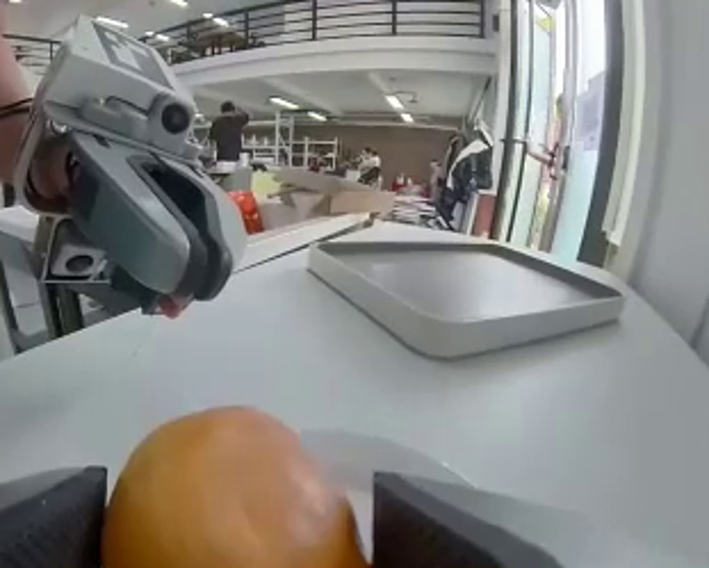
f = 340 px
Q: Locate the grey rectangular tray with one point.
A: 468,290
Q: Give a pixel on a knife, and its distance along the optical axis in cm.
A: No knife in view, so I can't say.
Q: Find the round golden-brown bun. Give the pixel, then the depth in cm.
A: 238,564, 6.5 cm
